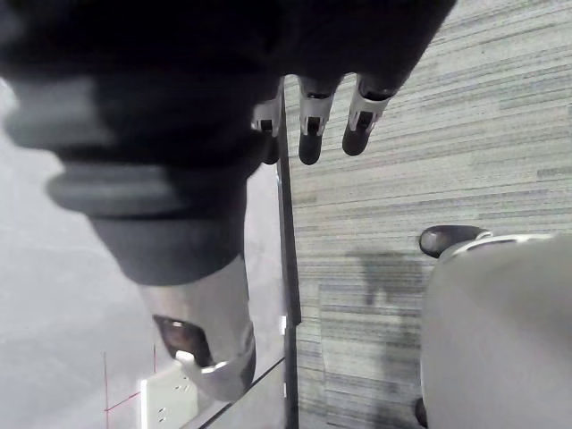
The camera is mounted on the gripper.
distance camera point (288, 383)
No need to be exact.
approximately 65 centimetres
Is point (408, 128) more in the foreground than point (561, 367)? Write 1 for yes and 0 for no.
0
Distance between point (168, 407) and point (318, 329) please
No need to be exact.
approximately 42 centimetres
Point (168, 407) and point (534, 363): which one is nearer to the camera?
point (534, 363)
